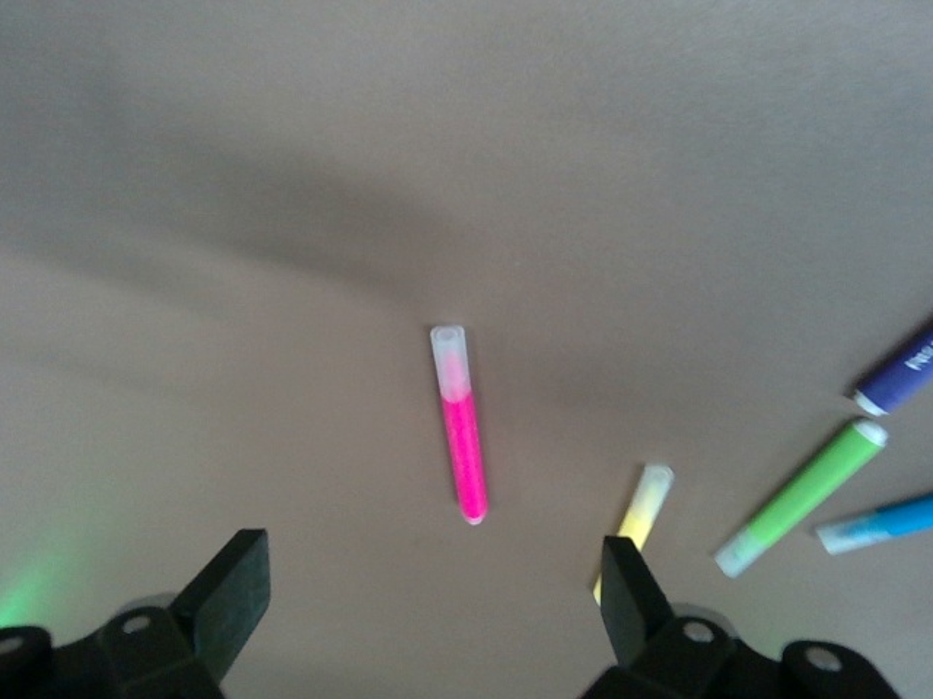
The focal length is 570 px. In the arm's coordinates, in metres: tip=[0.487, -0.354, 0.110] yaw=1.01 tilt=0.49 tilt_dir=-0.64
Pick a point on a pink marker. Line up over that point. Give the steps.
Pink marker: at (448, 338)
Where the gripper would land: (456, 354)
Offset right in the image ≈ -0.004 m
Offset up in the image ≈ 0.007 m
Image right, in the arm's axes = (cos(yaw), sin(yaw)) = (cos(1.01), sin(1.01)) = (0.532, 0.847)
Image up, in the arm's axes = (-sin(yaw), cos(yaw)) = (-0.847, 0.532)
Move = offset right × image right + offset up × image up = -0.004 × (0.532, 0.847) + 0.007 × (-0.847, 0.532) = (-0.008, 0.000) m
Goal = tip + move = (0.487, -0.354) + (-0.008, 0.000) = (0.479, -0.354) m
Distance to move = √((-0.008)² + 0.000²) = 0.008 m
Lined up already (within 0.02 m)? 0.008 < 0.02, so yes
